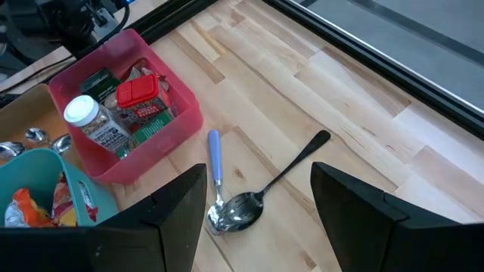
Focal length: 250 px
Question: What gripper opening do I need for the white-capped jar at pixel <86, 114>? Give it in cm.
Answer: 4.9 centimeters

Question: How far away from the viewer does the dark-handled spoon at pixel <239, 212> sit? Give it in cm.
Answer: 32.3 centimeters

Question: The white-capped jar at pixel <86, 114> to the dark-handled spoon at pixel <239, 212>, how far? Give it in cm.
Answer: 24.7 centimeters

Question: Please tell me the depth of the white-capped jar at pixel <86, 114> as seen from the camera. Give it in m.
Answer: 0.336 meters

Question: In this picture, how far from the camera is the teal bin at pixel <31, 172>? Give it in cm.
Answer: 32.5 centimeters

